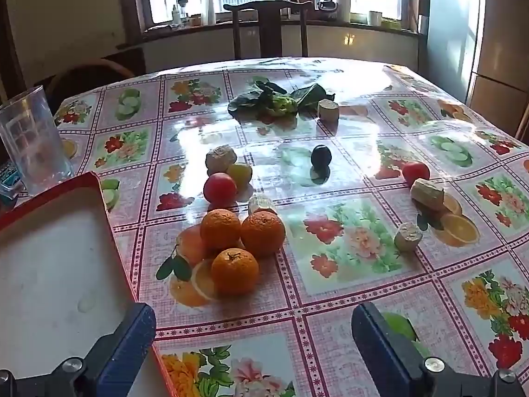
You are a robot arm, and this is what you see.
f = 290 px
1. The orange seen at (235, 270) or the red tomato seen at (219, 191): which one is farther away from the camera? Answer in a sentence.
The red tomato is the more distant one.
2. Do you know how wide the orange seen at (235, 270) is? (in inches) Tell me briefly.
About 1.3 inches, judging by the image.
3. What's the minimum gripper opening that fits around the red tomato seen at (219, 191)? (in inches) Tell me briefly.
Something like 1.3 inches.
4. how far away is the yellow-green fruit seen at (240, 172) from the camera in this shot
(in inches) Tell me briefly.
11.7 inches or so.
